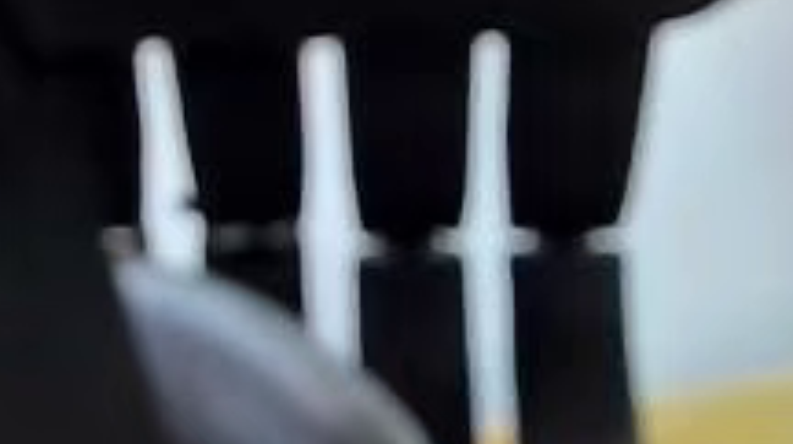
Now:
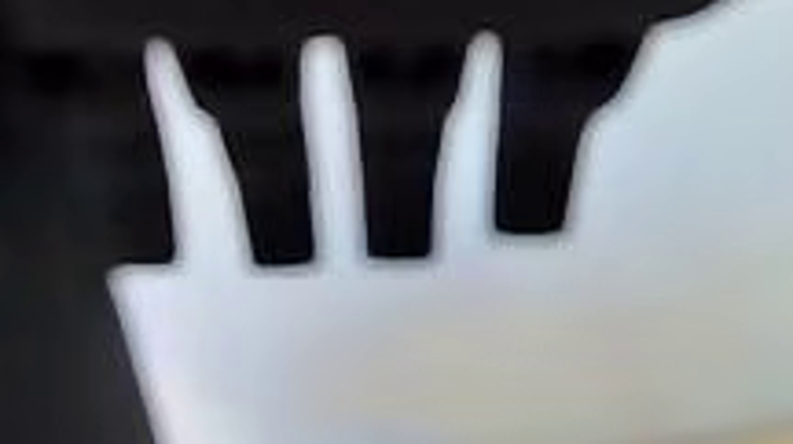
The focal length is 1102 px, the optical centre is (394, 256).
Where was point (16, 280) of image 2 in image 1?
on the gripper
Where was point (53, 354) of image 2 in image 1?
on the gripper
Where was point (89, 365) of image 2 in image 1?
on the gripper
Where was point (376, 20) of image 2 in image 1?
on the gripper
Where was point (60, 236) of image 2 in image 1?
on the gripper
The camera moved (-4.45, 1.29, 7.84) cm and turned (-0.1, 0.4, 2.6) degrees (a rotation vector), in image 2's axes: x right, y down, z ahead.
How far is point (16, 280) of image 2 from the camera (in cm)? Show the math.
Same point in image 1: it moves with the camera, so can't triangulate
Depth: about 6.5 cm
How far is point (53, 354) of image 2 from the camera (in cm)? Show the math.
Same point in image 1: it moves with the camera, so can't triangulate
Depth: about 6.9 cm
